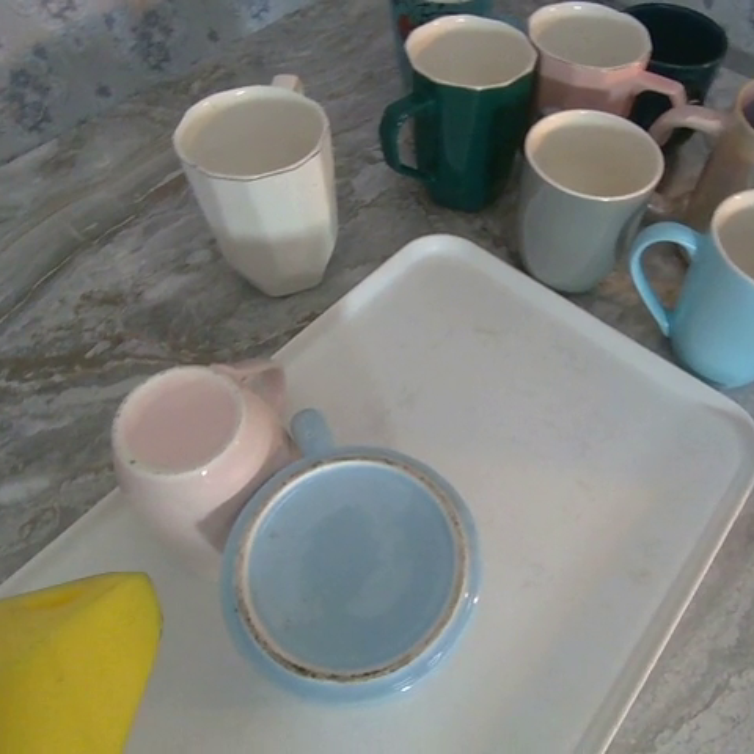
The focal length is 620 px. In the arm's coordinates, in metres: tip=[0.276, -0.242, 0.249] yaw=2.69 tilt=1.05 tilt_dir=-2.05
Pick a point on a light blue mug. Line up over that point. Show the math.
Light blue mug: at (352, 569)
Where the gripper would land: (449, 737)
Gap right in the image ≈ -0.039 m
Gap up in the image ≈ 0.051 m
Image right, in the arm's axes = (cos(yaw), sin(yaw)) = (cos(2.69), sin(2.69)) = (-0.900, 0.436)
Image up, in the arm's axes = (-sin(yaw), cos(yaw)) = (-0.436, -0.900)
Move = gap right · image right + gap up · image up = -0.039 · (-0.900, 0.436) + 0.051 · (-0.436, -0.900) = (0.013, -0.063) m
Target = tip + move = (0.276, -0.242) + (0.013, -0.063) = (0.289, -0.305) m
Distance to move = √(0.013² + (-0.063)²) = 0.064 m
Lined up to begin with (within 0.02 m)? 0.064 ≥ 0.02, so no
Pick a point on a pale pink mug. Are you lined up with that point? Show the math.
Pale pink mug: at (198, 448)
Where the gripper would land: (449, 737)
Gap right in the image ≈ -0.101 m
Gap up in the image ≈ 0.092 m
Image right, in the arm's axes = (cos(yaw), sin(yaw)) = (cos(2.69), sin(2.69)) = (-0.900, 0.436)
Image up, in the arm's axes = (-sin(yaw), cos(yaw)) = (-0.436, -0.900)
Move = gap right · image right + gap up · image up = -0.101 · (-0.900, 0.436) + 0.092 · (-0.436, -0.900) = (0.051, -0.127) m
Target = tip + move = (0.276, -0.242) + (0.051, -0.127) = (0.327, -0.369) m
Distance to move = √(0.051² + (-0.127)²) = 0.137 m
Lined up (within 0.02 m)? 0.137 ≥ 0.02, so no
